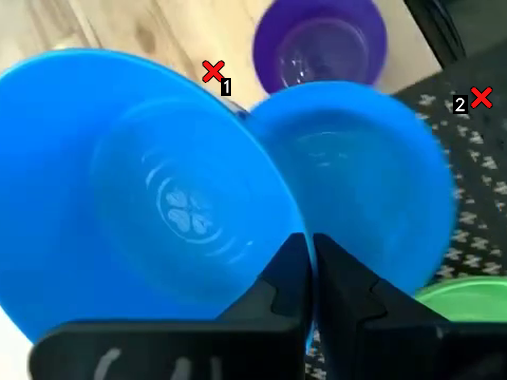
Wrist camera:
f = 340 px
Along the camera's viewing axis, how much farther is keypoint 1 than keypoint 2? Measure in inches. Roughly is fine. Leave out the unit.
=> 8
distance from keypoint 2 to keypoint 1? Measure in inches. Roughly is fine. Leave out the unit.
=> 11
